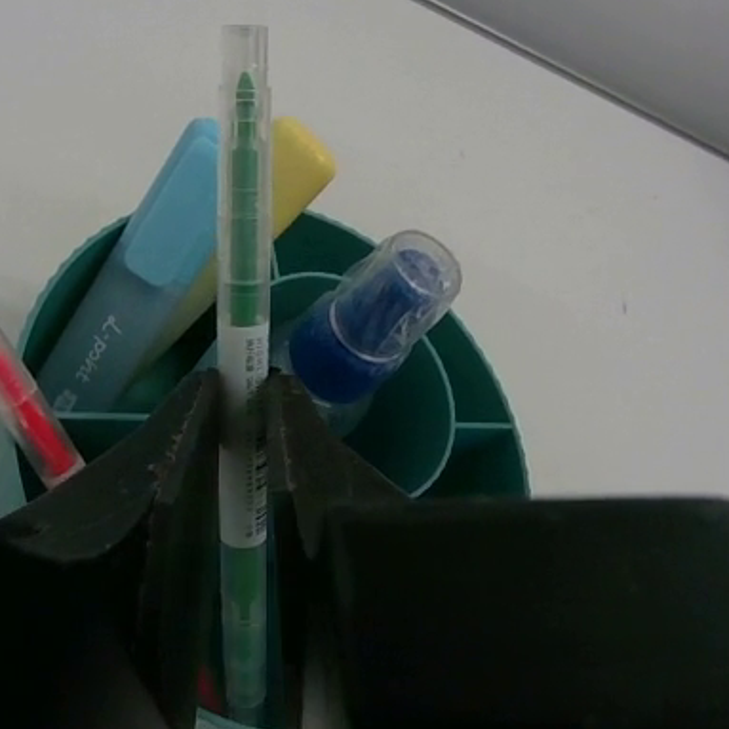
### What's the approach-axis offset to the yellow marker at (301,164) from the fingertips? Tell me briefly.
It's 8 cm.

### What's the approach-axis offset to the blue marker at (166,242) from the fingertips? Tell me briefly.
It's 5 cm.

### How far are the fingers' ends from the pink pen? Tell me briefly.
About 5 cm straight-line.

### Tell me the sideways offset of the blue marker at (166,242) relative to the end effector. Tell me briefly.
About 2 cm to the left, I think.

